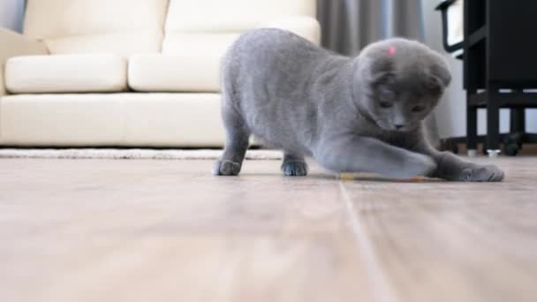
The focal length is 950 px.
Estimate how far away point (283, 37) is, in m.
2.799
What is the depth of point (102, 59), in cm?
467.6
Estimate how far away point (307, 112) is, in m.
2.634
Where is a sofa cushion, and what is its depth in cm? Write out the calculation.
Location: (65, 73)
Edges: (5, 75), (126, 72)
Size in the image = sqrt((126 - 5)^2 + (75 - 72)^2) = 121 px
True size ≈ 60.0 cm
Depth = focal length * true size / size in the image = 950 * 60.0 / 121 = 471.1 cm
